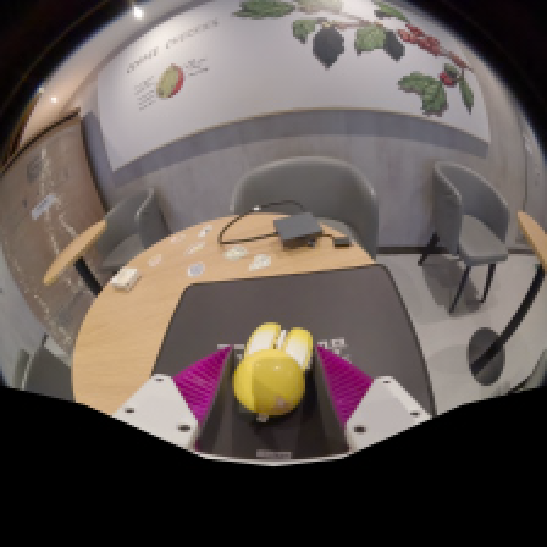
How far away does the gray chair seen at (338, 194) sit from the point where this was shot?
97.5cm
